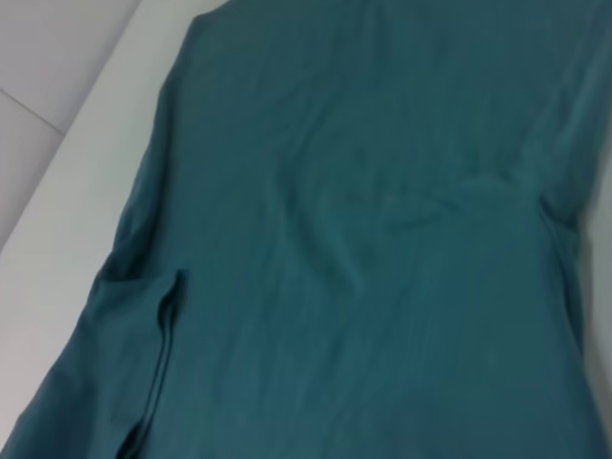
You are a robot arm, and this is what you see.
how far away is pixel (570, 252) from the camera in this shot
10.9 in

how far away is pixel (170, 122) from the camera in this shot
27.5 in

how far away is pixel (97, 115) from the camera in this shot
36.5 in

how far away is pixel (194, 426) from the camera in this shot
15.6 in

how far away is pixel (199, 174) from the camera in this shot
23.0 in

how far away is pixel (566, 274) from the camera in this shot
10.7 in

